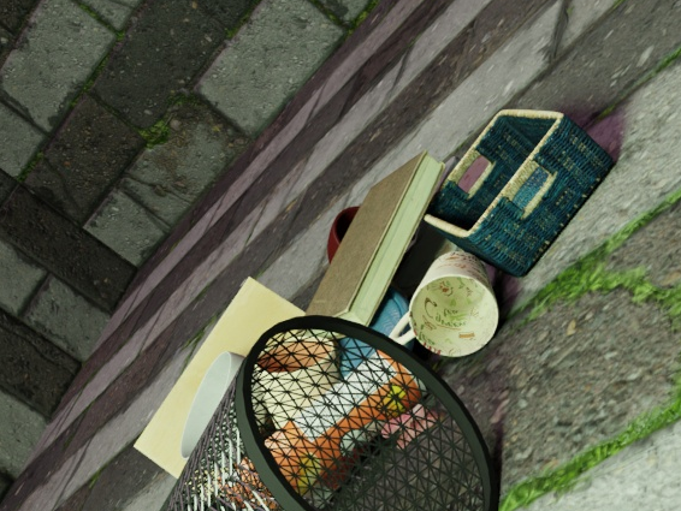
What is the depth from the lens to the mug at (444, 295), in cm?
105.4
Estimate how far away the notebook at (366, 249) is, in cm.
122.1
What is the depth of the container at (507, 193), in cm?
109.5
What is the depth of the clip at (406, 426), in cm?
101.5
